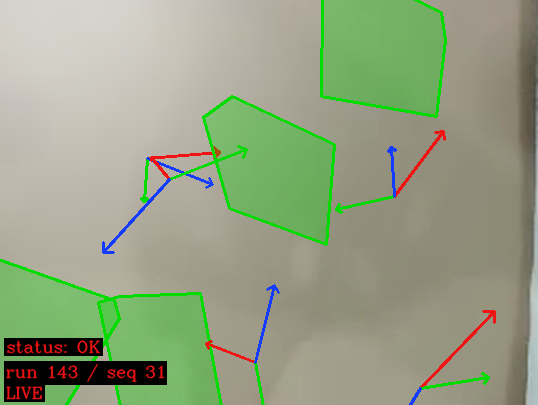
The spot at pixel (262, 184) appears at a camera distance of 0.135 metres.
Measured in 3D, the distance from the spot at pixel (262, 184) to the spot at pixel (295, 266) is 0.017 metres.
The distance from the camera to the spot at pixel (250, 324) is 0.144 metres.
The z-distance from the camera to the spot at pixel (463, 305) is 0.136 metres.
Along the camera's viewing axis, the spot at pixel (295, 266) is 0.139 metres out.
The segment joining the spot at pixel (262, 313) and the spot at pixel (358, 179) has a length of 0.033 metres.
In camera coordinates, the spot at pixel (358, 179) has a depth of 0.132 metres.
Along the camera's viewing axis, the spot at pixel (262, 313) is 0.143 metres out.
